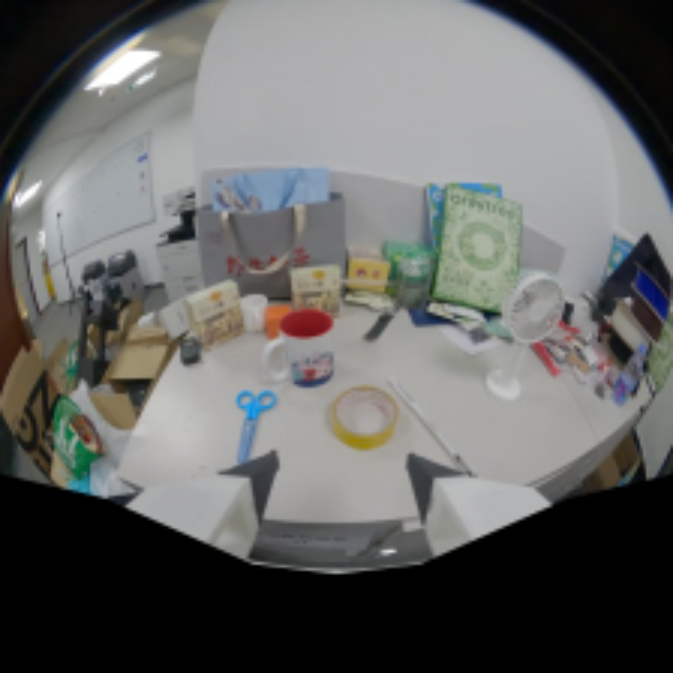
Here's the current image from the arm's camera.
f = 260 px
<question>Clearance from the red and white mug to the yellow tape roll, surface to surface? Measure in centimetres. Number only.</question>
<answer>4.5</answer>
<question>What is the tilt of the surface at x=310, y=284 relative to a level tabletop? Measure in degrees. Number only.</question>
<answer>90</answer>
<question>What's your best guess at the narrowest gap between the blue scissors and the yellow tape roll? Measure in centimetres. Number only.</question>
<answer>9.0</answer>
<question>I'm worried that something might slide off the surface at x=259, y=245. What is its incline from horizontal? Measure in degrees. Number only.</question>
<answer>84</answer>
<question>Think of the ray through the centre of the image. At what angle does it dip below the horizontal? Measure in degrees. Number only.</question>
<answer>35</answer>
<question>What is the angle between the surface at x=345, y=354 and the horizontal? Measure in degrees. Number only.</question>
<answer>0</answer>
